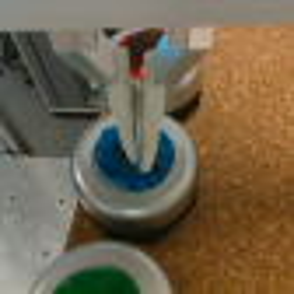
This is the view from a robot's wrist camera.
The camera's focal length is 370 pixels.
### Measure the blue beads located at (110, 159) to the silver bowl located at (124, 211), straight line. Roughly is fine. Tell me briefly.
Approximately 3 cm.

